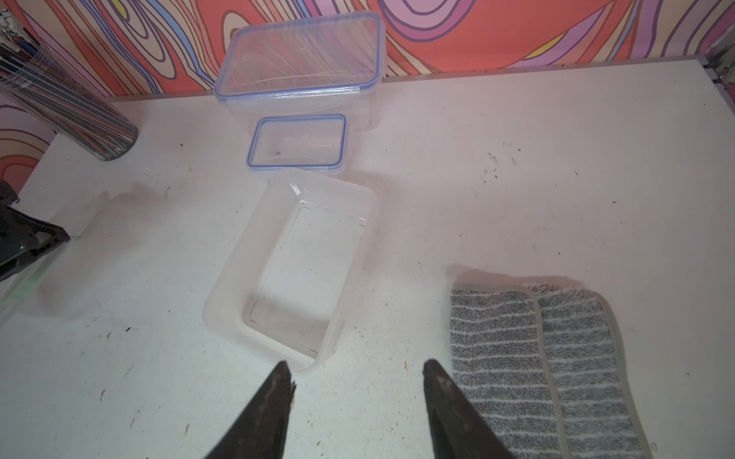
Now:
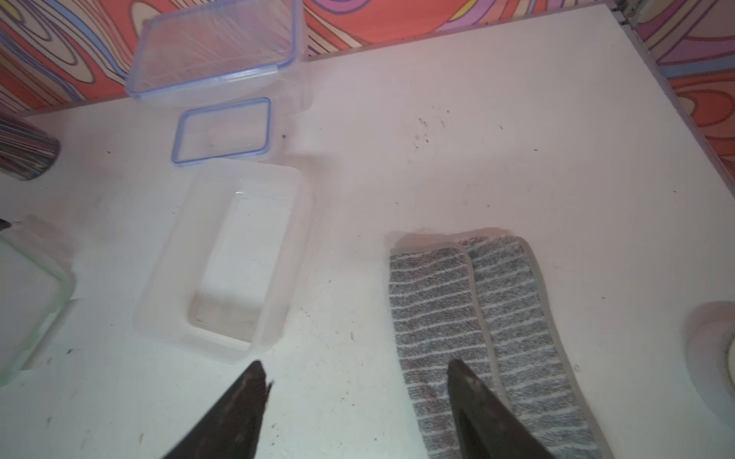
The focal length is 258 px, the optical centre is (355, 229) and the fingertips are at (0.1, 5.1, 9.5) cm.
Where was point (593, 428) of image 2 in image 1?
out of view
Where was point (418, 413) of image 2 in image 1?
out of view
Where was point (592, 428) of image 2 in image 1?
out of view
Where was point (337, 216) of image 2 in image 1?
[399, 240]
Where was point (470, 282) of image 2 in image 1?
[538, 332]
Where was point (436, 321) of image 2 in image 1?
[499, 367]
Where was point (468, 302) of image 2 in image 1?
[535, 353]
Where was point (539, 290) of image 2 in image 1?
[616, 354]
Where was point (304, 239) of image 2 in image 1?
[365, 258]
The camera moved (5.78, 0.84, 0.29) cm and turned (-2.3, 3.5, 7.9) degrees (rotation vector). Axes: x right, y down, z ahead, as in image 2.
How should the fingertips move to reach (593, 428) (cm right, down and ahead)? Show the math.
In image 1: out of view, so can't triangulate
Estimated depth ≈ 22.4 cm
Right of the camera ≈ 20.8 cm
Down from the camera ≈ 16.2 cm
From the fingertips = (right, down, depth) - fingertips = (20.8, 16.2, 22.4) - (0.1, 5.1, 9.5) = (20.7, 11.1, 12.9) cm
Is that point where the fingertips would close? no
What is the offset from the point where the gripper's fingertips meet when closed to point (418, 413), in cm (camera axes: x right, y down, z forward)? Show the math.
In image 1: out of view, so can't triangulate
Estimated depth ≈ 23.5 cm
Right of the camera ≈ 5.8 cm
Down from the camera ≈ 15.7 cm
From the fingertips = (right, down, depth) - fingertips = (5.8, 15.7, 23.5) - (0.1, 5.1, 9.5) = (5.7, 10.6, 14.0) cm
Is that point where the fingertips would close? no
